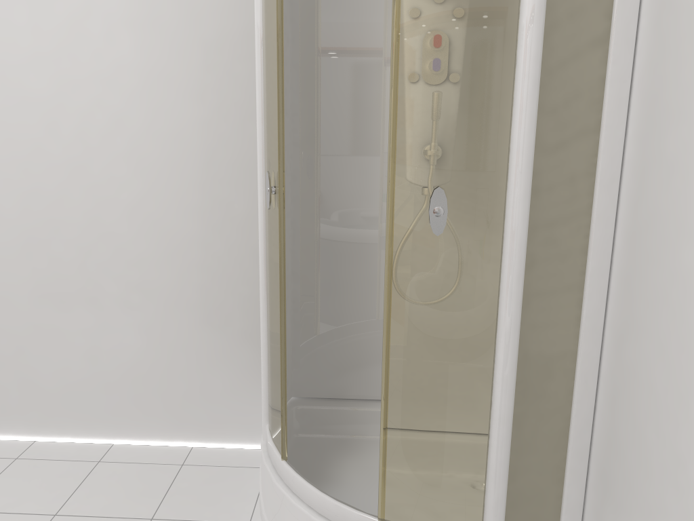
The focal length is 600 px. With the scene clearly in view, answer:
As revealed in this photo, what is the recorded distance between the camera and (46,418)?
2499mm

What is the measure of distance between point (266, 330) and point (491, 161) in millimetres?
992

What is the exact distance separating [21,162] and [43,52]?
1.36 ft

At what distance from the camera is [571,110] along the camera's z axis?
4.21 ft

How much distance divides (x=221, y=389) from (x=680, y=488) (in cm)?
177

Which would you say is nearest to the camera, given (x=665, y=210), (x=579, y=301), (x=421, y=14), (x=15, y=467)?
(x=665, y=210)

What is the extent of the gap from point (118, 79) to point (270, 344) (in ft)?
3.72

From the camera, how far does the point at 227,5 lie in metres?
2.12

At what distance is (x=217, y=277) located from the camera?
2334mm

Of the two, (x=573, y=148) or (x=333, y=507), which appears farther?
(x=333, y=507)

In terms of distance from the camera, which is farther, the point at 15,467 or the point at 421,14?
the point at 15,467

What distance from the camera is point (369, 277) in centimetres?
228

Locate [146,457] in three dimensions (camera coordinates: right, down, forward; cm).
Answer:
(-80, 79, 240)

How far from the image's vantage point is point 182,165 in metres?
2.24

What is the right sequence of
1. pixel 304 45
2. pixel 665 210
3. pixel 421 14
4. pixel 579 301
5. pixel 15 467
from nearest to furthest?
pixel 665 210, pixel 421 14, pixel 579 301, pixel 304 45, pixel 15 467

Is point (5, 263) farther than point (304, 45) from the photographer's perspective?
Yes

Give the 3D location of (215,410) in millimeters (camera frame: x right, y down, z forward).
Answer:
(-539, 614, 2458)

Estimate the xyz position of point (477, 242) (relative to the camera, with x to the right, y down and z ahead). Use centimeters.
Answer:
(29, -4, 135)

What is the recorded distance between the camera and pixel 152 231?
2305 millimetres

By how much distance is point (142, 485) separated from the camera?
222 centimetres

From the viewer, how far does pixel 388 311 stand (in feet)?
4.69

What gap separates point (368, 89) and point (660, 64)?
1129mm

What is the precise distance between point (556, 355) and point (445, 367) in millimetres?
259
